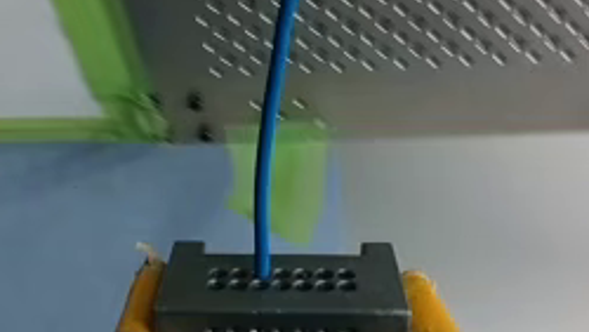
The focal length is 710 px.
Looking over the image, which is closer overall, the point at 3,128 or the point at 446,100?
the point at 446,100

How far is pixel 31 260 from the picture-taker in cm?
64.5

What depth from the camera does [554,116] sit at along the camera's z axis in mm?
483

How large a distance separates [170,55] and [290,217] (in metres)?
0.139

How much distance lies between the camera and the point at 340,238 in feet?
2.168

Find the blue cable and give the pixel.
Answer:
(279, 62)

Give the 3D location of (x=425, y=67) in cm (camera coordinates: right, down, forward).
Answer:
(8.3, -6.3, 45.7)

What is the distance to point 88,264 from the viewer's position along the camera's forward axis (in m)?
0.652

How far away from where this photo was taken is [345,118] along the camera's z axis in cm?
49.4

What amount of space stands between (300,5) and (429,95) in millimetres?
110

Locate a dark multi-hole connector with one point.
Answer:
(279, 293)

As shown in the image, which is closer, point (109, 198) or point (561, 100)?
point (561, 100)

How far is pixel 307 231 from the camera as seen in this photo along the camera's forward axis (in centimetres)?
49.3

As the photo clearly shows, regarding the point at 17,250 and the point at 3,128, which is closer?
the point at 3,128

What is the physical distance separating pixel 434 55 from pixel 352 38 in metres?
0.053

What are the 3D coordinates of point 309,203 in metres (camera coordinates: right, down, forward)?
(0.011, 0.027, 0.506)

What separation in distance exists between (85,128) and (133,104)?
55mm

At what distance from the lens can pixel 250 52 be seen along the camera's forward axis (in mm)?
455

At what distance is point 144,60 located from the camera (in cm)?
46.4
